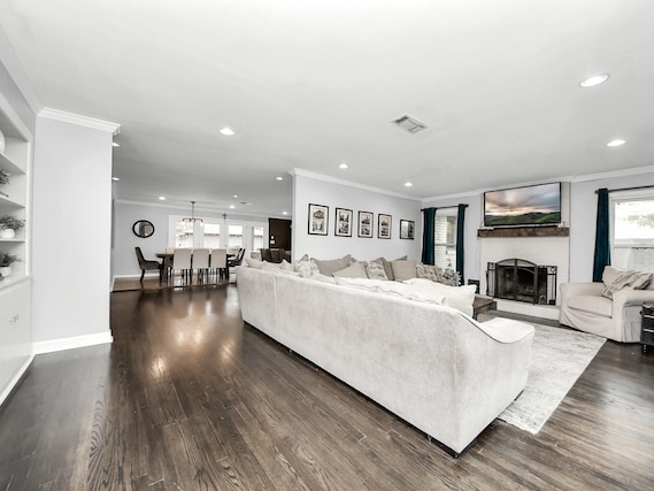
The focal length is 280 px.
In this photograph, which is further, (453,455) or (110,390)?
(110,390)

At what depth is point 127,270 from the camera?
8.99 metres

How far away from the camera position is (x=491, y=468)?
4.63 ft

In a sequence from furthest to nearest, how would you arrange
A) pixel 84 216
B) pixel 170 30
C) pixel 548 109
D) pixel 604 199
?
pixel 604 199 → pixel 84 216 → pixel 548 109 → pixel 170 30

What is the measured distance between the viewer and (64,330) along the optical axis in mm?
2940

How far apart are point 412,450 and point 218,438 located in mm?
1108

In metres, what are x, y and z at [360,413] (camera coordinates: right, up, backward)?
(0.23, -1.14, -1.88)

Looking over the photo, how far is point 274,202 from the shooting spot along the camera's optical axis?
889 cm

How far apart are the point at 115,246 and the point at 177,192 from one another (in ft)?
10.3

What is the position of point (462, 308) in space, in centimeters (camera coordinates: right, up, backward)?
(102, -47, -205)

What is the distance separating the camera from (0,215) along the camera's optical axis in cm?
257

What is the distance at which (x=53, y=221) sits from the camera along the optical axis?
2867mm

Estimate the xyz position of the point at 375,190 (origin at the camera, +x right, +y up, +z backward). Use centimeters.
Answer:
(110, 125, -618)

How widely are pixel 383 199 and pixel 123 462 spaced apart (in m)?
5.94

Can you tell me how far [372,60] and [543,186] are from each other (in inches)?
193

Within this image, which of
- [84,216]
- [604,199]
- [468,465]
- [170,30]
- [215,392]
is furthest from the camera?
[604,199]

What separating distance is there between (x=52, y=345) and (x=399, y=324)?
3.49 meters

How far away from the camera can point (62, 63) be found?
2.10 metres

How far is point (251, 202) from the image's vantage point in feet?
29.4

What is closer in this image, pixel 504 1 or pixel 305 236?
pixel 504 1

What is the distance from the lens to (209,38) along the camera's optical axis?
5.81 feet

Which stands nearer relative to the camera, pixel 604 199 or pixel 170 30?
pixel 170 30

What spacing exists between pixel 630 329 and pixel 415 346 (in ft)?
12.2
